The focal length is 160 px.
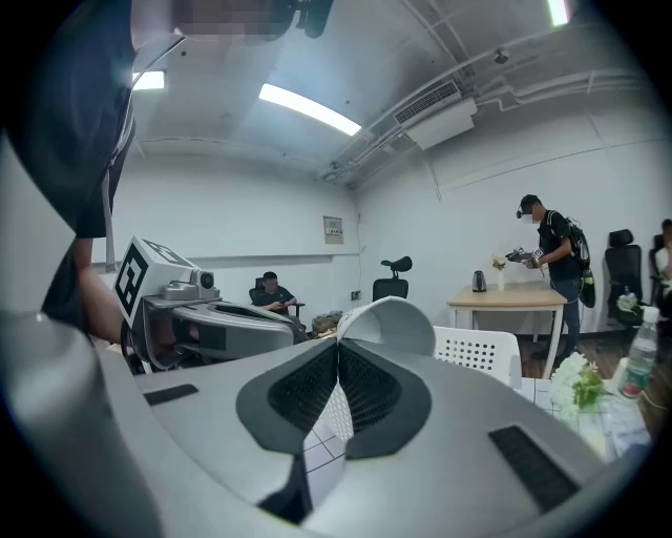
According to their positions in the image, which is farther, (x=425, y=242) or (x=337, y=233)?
(x=337, y=233)

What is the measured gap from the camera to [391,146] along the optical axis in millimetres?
2382

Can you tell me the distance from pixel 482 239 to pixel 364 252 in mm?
2298

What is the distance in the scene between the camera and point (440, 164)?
2008 millimetres

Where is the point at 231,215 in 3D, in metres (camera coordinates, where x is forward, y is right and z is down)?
(2.132, -1.642, -0.742)

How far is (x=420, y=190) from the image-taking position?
2.362 m

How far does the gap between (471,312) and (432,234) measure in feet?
4.385

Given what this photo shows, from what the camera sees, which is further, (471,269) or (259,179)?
(259,179)

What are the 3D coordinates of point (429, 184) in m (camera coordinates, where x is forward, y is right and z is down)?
(2.209, 1.518, -1.298)

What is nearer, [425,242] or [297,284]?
[425,242]

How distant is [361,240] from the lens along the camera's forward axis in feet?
11.809

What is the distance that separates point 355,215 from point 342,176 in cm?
96.6

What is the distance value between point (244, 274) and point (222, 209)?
1.077 meters

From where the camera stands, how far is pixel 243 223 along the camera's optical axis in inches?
87.98

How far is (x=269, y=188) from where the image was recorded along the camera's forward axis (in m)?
2.516

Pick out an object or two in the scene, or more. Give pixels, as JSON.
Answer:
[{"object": "cup", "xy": [394, 317]}]

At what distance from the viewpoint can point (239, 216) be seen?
7.251ft

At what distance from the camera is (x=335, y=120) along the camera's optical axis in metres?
1.540
